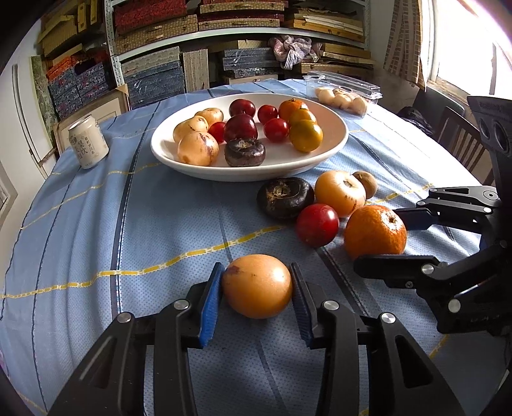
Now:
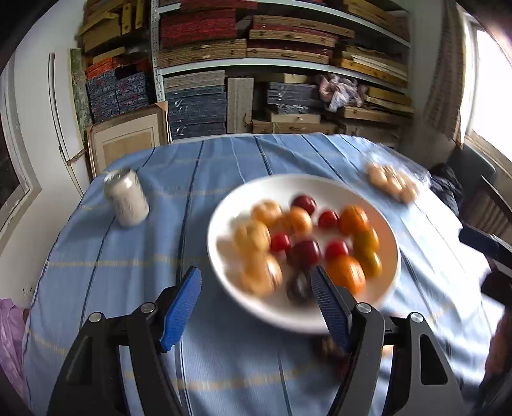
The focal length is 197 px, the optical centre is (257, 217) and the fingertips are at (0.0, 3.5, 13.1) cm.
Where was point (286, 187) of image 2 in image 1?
[228, 100]
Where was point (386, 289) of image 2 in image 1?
[329, 149]
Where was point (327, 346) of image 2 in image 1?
[272, 191]
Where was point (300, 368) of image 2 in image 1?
[247, 230]
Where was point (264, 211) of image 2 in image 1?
[204, 112]
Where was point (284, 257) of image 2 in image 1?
[224, 142]
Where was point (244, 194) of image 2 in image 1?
[188, 110]
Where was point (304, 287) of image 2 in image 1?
[239, 148]
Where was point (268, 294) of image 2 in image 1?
[204, 162]
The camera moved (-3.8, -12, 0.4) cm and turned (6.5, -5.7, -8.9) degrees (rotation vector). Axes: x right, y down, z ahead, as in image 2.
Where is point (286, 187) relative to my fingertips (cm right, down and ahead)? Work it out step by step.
Same point in image 1: (228, 100)
Lens distortion: too large to triangulate
Depth by eye ≈ 32.7 cm
Right of the camera ≈ 5.0 cm
Down from the camera ≈ -5.2 cm
Offset = (right, down, depth) - fingertips = (5.0, -5.2, 32.7) - (0.0, 3.5, 13.1) = (5.0, -8.7, 19.6) cm
Between the fingers? no
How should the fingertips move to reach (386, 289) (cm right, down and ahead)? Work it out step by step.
Same point in image 1: (329, 149)
Lens distortion: too large to triangulate
Depth by eye ≈ 17.7 cm
Right of the camera ≈ 14.5 cm
Down from the camera ≈ 8.0 cm
Offset = (right, down, depth) - fingertips = (14.5, 8.0, 17.7) - (0.0, 3.5, 13.1) = (14.5, 4.5, 4.6) cm
Between the fingers? no
